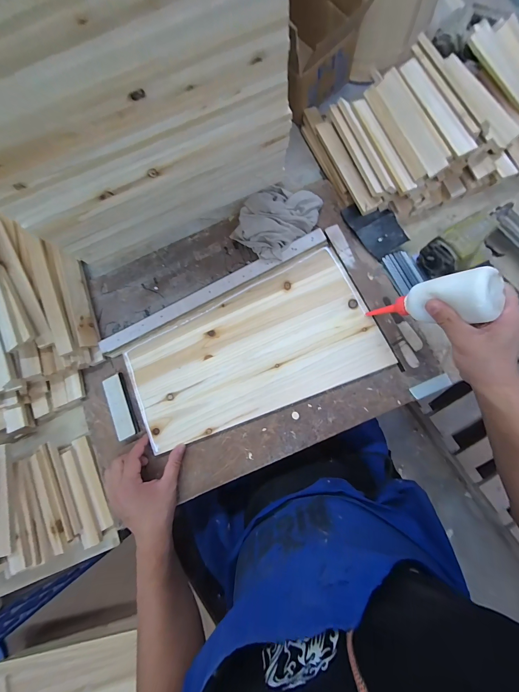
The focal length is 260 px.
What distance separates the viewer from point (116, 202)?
0.420m

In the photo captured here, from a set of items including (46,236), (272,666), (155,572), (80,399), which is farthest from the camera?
(80,399)

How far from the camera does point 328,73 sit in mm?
496

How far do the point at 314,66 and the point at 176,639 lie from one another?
92.7 centimetres

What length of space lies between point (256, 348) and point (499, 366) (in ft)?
1.066

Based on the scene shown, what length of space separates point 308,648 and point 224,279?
0.480 meters

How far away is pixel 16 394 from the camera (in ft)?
1.461

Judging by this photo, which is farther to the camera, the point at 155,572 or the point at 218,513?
the point at 218,513

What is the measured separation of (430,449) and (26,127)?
1.384 meters

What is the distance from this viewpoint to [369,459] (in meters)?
0.484

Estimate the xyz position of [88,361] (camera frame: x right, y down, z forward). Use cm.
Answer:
(-30.9, 2.8, 47.2)

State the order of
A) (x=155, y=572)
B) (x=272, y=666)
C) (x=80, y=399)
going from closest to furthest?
(x=272, y=666) → (x=155, y=572) → (x=80, y=399)

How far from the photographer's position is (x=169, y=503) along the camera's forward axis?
39.8cm

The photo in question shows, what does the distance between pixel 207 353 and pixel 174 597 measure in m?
0.359

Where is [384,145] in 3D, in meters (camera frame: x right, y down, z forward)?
(0.217, -0.347, 0.452)

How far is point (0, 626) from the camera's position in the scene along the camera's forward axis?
82.6 cm

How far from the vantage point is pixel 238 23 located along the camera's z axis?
28.2cm

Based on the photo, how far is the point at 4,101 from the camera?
286 millimetres

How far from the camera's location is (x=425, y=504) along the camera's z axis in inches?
16.42

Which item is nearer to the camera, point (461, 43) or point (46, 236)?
point (46, 236)

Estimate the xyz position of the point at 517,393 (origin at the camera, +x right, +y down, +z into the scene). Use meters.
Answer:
(0.298, 0.055, 0.302)

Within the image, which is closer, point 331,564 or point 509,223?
point 331,564

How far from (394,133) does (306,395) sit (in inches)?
18.62
